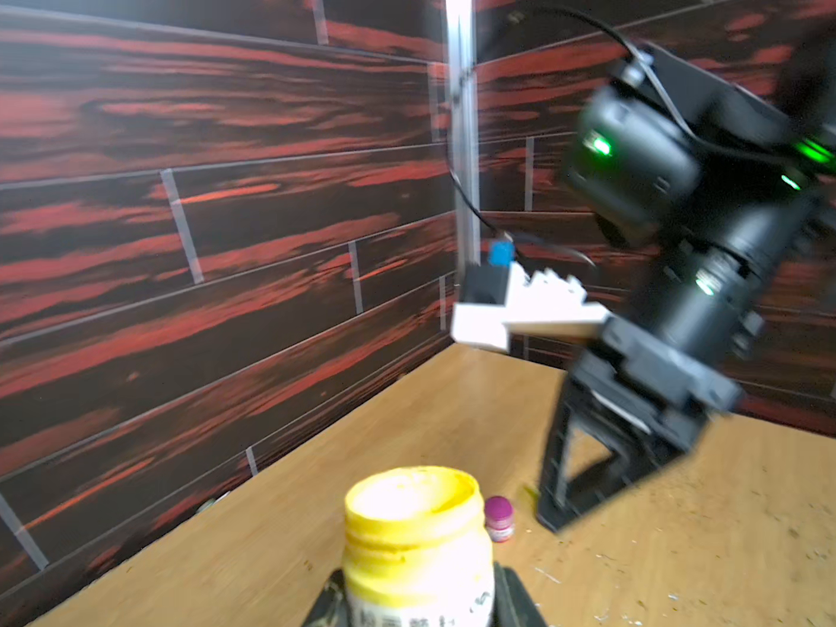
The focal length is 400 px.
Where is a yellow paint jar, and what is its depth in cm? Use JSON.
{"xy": [419, 547], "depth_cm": 7.4}
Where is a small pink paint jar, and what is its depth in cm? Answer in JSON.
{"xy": [502, 525], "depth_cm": 41.6}
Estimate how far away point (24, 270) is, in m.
0.34
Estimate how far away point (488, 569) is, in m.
0.08
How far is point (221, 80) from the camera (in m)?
0.41
